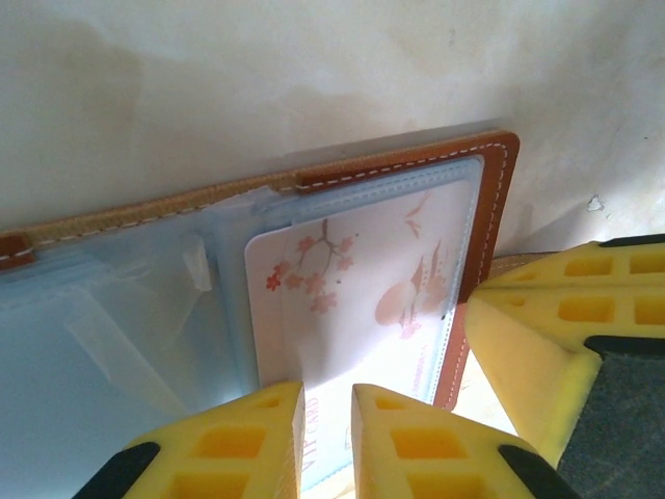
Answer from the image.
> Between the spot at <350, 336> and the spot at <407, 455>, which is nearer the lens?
the spot at <407, 455>
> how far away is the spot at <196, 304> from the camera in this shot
0.078m
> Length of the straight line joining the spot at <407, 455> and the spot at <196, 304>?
0.047m
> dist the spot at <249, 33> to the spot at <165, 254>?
0.038m
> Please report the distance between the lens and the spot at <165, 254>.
0.071m
